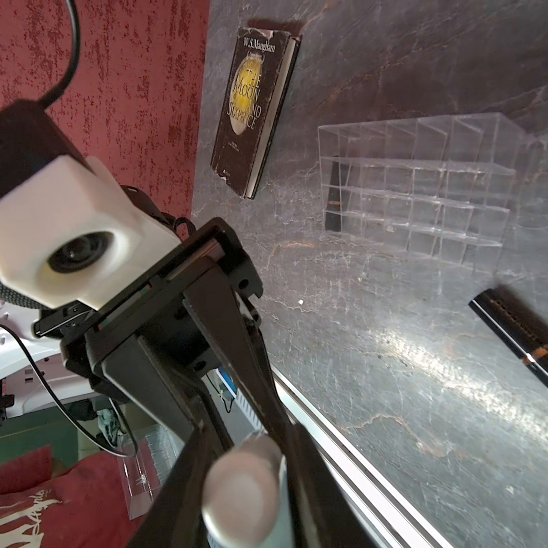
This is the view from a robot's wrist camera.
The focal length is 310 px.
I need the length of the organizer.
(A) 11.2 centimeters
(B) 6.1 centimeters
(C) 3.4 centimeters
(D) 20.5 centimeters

D

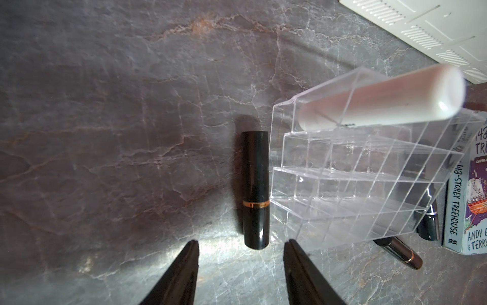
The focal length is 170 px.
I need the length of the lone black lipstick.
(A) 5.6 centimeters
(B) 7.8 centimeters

B

